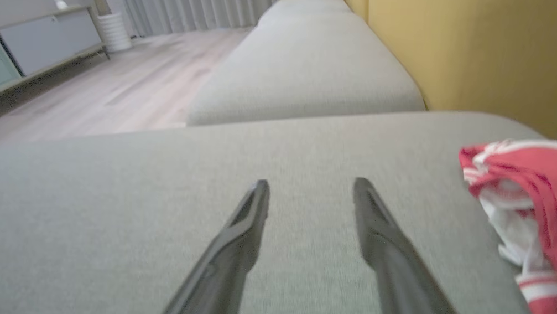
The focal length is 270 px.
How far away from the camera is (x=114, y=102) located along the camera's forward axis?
1.76 metres

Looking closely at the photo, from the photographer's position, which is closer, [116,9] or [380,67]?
[380,67]

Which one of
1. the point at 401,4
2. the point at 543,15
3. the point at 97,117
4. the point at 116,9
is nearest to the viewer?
the point at 543,15

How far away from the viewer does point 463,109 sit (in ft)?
1.69

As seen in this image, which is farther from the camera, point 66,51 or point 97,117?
point 66,51

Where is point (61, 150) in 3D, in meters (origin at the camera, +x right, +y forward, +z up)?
(-0.347, 0.466, 0.010)

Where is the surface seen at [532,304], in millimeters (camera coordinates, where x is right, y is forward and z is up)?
(166, 155, -97)

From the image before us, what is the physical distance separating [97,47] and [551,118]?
3201 mm

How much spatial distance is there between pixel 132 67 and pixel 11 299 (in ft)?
8.28

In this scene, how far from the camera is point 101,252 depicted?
0.855ft

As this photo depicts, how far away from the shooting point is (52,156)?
45.2 cm

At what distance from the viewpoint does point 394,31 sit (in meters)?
0.86

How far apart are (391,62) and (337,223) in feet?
1.95

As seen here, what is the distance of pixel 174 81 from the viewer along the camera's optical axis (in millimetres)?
1949

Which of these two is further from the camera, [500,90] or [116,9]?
[116,9]

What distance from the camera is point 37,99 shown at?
2.04 m

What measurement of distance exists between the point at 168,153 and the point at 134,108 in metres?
1.41

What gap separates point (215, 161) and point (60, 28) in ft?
8.88

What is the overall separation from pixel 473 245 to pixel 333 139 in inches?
8.31

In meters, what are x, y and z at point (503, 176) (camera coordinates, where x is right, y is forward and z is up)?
(0.163, 0.179, -0.014)

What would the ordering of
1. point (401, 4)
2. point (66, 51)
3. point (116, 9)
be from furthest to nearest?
point (116, 9)
point (66, 51)
point (401, 4)

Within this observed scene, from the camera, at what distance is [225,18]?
134.35 inches

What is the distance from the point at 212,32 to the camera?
328.9 cm
